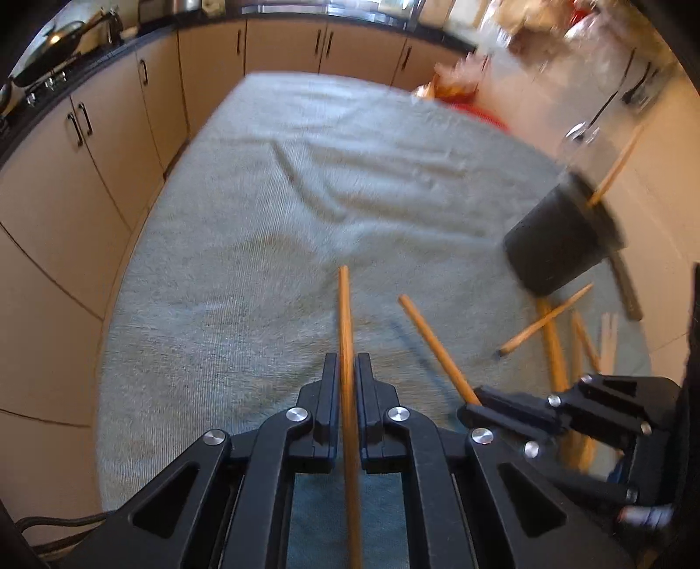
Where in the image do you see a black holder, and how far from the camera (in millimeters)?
(565, 245), 156 millimeters

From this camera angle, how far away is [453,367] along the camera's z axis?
0.142 meters

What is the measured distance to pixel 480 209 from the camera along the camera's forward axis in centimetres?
23.9

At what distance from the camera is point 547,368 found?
173 millimetres

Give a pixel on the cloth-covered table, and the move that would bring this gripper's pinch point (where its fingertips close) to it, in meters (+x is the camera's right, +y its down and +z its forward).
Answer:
(350, 175), offset (0.003, -0.134, 0.085)

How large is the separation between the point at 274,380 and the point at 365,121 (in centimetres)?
29.2

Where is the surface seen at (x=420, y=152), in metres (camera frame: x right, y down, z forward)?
(0.081, -0.154, 0.263)

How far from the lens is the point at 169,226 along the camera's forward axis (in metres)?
0.157

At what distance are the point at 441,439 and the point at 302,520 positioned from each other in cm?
9.3

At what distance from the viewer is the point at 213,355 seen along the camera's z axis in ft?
0.424

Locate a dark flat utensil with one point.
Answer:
(626, 285)

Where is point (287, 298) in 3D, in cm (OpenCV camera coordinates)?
(-3.5, 0.4, 15.4)

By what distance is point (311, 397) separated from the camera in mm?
91

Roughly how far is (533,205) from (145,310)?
1.371ft

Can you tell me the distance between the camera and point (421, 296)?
0.175 m

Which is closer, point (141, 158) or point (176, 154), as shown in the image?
point (141, 158)

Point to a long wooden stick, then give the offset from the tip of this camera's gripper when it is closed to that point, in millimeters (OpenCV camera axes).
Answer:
(344, 315), offset (-1, -21, 17)

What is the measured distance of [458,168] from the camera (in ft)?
0.879

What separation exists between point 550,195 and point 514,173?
0.190 meters

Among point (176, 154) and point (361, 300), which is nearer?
point (361, 300)

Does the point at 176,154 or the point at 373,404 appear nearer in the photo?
the point at 373,404
